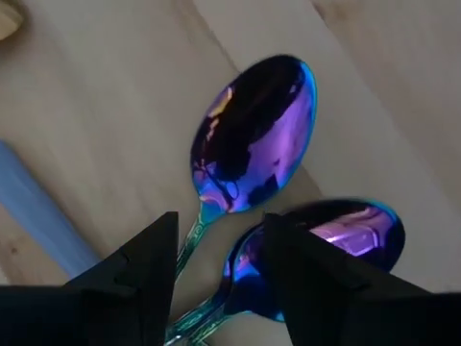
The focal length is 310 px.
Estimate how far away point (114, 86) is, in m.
0.144
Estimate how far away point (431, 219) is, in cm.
13.7
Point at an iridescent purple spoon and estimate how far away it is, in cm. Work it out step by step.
Pixel: (256, 126)
Edges: (192, 145), (279, 189)
Apparent span = √((279 − 192)² + (189 − 145)²) = 97 px
Real span ≈ 3.9 cm
Distance from the camera = focal length × real span ÷ apparent span = 310 × 3.9 ÷ 97 = 12.5 cm
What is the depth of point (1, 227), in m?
0.140
